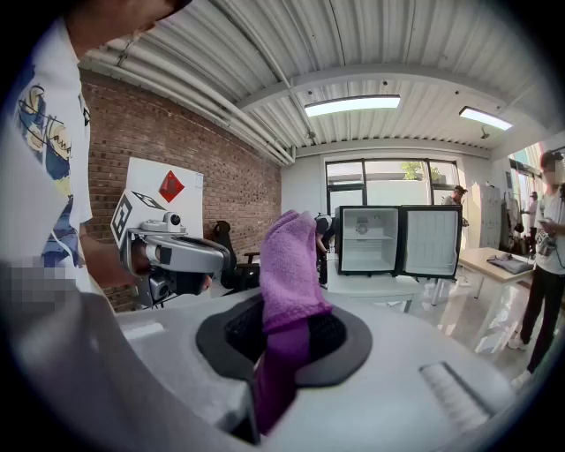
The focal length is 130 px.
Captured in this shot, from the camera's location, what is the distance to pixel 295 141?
262.5 cm

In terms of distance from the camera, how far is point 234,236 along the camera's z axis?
6.051 ft

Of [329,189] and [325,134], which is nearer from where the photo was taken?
[325,134]

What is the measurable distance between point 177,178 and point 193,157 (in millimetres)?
823

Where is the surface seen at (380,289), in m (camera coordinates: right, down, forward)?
(0.533, 0.371, 0.608)

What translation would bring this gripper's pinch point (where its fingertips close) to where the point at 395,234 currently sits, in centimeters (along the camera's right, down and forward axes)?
(67.8, 1.8, 56.9)

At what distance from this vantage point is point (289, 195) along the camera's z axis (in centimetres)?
318.8

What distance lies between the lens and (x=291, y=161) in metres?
2.83

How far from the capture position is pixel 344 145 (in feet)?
8.19

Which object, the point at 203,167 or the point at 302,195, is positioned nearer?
the point at 203,167

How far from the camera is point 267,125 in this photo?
2.01m

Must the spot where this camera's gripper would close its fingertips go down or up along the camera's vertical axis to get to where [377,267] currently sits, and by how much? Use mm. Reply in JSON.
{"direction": "down", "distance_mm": 251}

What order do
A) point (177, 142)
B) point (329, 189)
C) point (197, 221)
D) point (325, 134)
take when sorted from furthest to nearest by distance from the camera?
point (329, 189)
point (325, 134)
point (177, 142)
point (197, 221)

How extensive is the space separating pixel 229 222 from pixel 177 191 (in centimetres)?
114.2

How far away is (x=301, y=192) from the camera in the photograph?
308.0 cm

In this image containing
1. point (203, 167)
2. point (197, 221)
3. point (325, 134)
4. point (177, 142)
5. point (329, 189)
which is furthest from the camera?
point (329, 189)

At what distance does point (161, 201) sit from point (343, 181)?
3227mm

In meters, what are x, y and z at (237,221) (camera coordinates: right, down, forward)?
(-0.710, -0.025, 1.891)

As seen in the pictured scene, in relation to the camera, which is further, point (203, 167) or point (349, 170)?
point (349, 170)

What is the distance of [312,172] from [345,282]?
2.71 meters

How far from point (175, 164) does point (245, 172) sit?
1.12 metres

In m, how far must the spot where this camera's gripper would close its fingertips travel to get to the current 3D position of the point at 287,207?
3.14

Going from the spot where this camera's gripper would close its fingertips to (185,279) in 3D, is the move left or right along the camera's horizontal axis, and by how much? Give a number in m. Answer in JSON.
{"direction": "left", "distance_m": 0.101}

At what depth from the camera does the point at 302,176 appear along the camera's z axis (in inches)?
119.91

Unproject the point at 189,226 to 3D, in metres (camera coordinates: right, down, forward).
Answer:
(-0.599, 0.023, 0.728)

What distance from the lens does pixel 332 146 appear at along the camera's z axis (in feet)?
8.55

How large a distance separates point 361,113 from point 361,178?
1476mm
